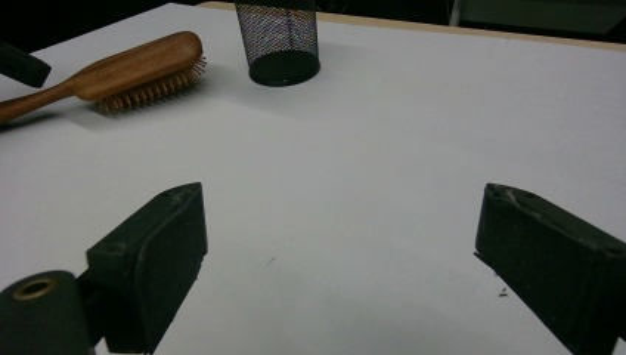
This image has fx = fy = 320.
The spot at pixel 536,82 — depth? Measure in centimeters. Approximately 30.9 cm.
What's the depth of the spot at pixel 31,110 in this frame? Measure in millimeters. The spot at pixel 31,110 sits about 317 mm away.
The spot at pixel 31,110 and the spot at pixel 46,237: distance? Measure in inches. About 7.1 in, straight-line.
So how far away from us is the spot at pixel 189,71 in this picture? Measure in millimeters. Maybe 327 mm.
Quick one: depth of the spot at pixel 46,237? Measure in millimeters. 214 mm, roughly.
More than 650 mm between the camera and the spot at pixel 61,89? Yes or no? no
